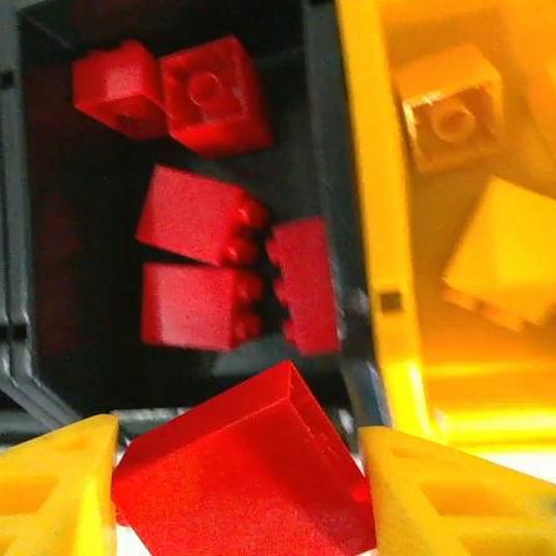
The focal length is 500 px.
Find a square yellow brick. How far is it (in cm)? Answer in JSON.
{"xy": [520, 245], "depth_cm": 15.8}
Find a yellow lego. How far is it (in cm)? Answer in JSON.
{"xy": [449, 90], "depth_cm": 17.1}
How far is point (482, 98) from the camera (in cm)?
17.4
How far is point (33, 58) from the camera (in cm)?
18.0
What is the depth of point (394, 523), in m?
0.07
